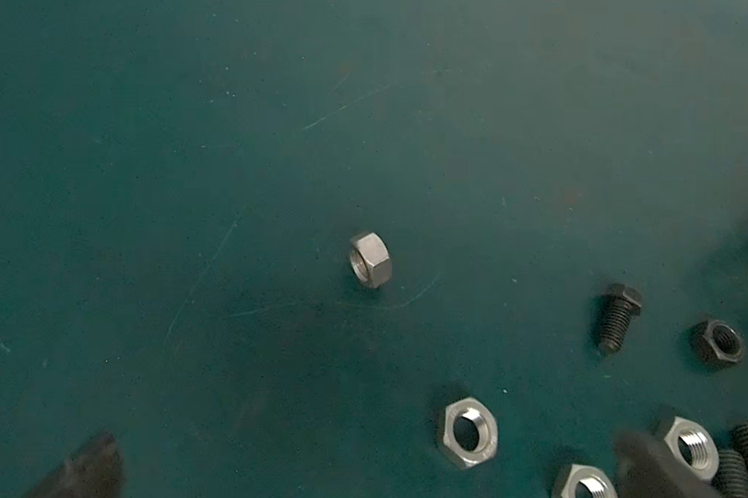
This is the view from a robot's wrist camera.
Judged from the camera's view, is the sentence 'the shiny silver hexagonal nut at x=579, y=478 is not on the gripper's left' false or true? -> True
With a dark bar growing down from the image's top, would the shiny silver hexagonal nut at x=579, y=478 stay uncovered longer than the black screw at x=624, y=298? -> Yes
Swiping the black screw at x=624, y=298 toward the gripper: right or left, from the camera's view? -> Left
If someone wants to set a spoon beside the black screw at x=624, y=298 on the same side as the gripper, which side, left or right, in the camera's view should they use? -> Left
